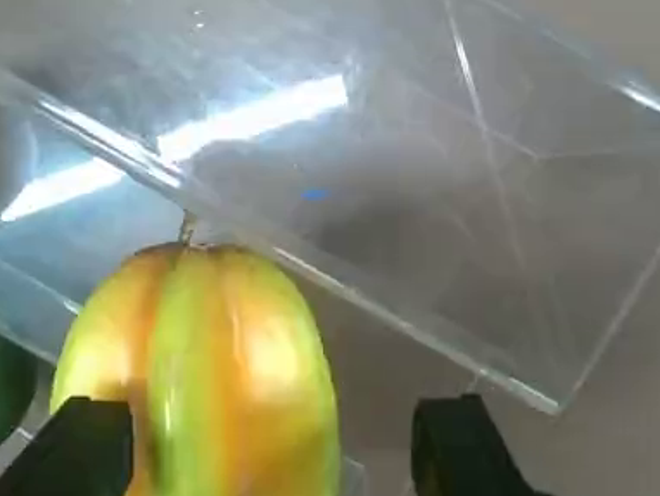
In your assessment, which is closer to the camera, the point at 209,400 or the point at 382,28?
the point at 209,400

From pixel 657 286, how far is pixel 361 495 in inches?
6.59

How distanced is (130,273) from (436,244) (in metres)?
0.166

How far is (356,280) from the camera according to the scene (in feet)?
1.013

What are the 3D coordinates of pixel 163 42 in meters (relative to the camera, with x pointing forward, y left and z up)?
(0.296, 0.076, 0.093)

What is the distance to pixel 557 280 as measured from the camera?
1.009ft

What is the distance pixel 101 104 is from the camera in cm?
30.1

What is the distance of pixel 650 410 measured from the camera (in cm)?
31.5

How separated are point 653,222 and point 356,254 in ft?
0.444

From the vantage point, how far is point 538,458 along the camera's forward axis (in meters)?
0.319

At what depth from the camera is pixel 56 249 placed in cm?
31.0

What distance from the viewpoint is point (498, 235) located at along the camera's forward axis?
1.002 ft

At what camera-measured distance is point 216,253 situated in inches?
7.09

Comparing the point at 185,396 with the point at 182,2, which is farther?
the point at 182,2

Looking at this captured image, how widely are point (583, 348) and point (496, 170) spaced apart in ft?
0.300

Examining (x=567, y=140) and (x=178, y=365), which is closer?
(x=178, y=365)

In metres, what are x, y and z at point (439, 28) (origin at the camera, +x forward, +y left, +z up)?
(0.293, -0.049, 0.098)
